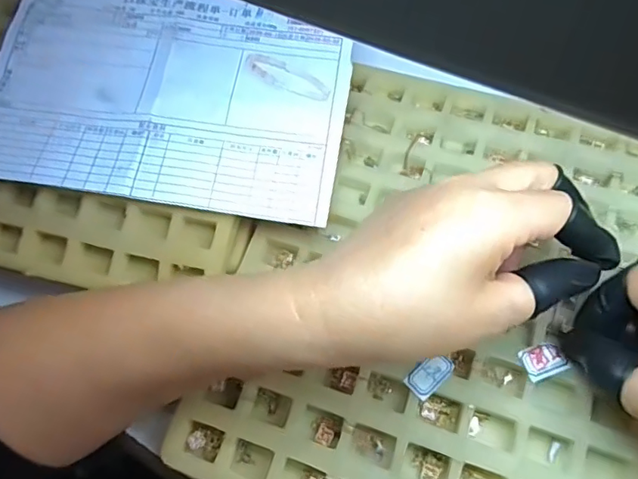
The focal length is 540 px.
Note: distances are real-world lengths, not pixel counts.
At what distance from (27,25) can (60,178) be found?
11.5 centimetres

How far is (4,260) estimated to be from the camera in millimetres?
284

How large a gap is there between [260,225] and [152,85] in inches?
4.08

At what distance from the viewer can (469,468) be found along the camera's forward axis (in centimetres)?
25.7

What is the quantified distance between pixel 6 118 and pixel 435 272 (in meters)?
0.253

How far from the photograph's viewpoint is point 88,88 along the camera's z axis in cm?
31.6

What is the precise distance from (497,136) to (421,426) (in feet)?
0.578

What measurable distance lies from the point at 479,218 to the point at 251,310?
95 millimetres

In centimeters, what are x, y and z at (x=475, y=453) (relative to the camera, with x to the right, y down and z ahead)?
(7.3, 10.0, 25.2)

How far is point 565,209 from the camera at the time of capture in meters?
0.213

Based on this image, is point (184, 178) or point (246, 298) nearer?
point (246, 298)

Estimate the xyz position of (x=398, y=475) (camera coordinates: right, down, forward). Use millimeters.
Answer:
(37, 108, 249)

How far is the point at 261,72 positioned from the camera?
32.0cm

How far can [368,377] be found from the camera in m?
0.277

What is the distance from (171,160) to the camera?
0.295 meters

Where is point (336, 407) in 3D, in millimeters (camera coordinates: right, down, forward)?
(9, 84, 272)

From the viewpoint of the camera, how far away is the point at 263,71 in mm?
320

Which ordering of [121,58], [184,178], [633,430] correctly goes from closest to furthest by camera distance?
[633,430], [184,178], [121,58]

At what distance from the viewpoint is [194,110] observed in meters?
0.308

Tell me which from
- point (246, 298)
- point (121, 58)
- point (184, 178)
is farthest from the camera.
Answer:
point (121, 58)

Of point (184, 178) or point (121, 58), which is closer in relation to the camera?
point (184, 178)

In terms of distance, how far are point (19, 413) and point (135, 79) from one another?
19.1 centimetres
